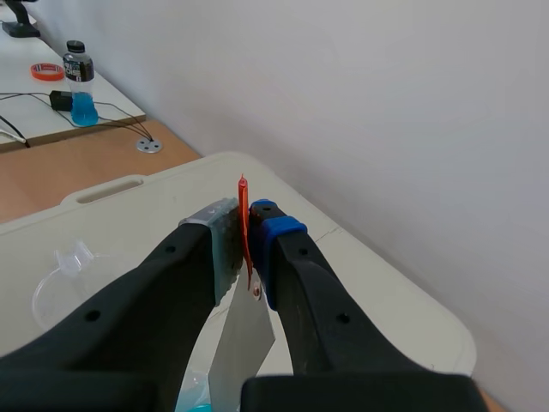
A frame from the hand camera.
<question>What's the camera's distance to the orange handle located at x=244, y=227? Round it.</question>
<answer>approximately 12 cm</answer>
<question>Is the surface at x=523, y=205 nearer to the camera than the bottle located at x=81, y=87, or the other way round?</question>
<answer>the surface at x=523, y=205</answer>
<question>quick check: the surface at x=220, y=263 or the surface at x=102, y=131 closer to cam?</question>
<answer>the surface at x=220, y=263</answer>
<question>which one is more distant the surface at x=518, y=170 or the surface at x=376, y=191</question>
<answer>the surface at x=376, y=191</answer>
